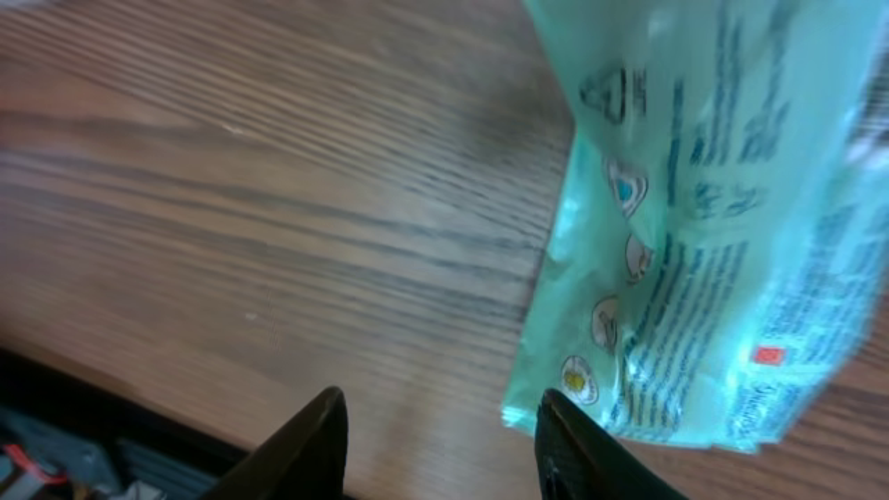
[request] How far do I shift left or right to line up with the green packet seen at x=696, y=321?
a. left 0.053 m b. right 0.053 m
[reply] b
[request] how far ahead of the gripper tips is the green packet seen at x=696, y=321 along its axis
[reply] 0.006 m
